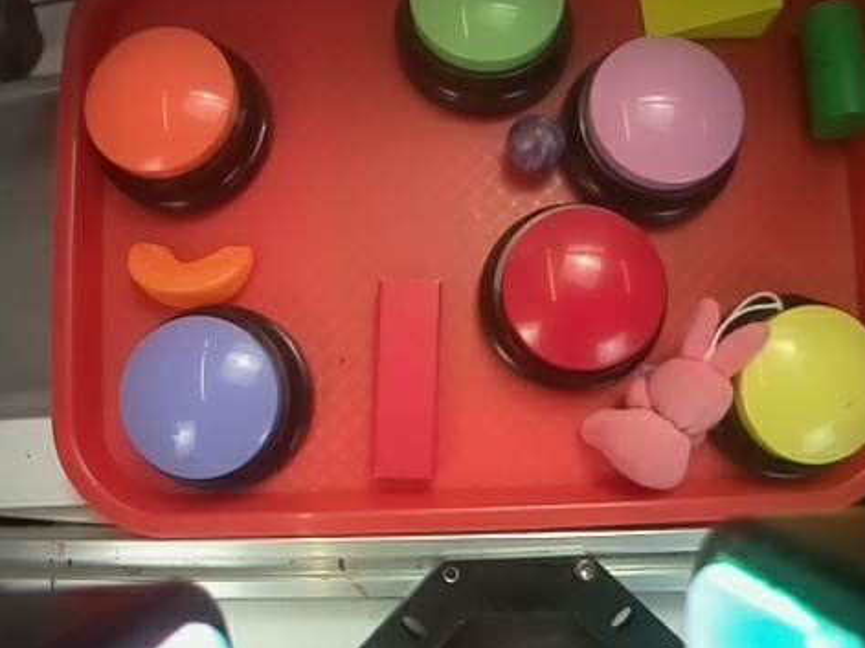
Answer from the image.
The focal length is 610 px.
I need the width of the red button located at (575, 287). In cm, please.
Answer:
8.0 centimetres
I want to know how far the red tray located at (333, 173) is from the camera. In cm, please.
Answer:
29.3 centimetres
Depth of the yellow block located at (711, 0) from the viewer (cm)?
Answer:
27.8 centimetres
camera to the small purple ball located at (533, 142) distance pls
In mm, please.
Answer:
266 millimetres
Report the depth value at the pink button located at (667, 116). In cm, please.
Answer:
25.8 centimetres
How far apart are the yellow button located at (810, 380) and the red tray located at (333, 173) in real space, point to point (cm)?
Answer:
24.1 centimetres
